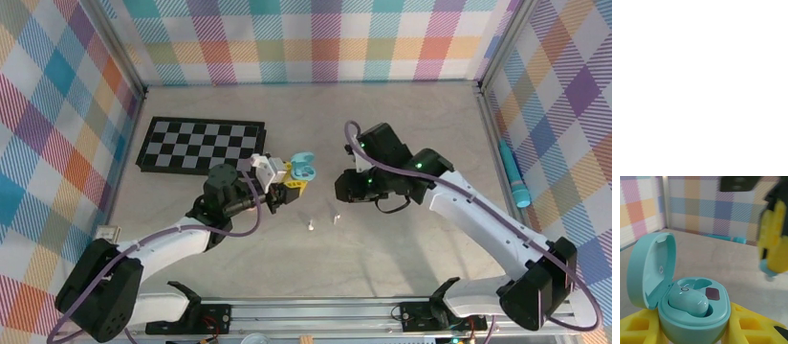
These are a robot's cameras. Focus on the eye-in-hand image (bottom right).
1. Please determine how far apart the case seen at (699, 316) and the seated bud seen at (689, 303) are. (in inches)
0.3 in
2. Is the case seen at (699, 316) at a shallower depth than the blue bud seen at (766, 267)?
yes
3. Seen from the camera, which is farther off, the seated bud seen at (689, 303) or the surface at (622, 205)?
the surface at (622, 205)
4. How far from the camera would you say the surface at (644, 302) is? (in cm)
5.9 cm
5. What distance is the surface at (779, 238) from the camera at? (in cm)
11.9 cm
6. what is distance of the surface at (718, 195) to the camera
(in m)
0.673 m
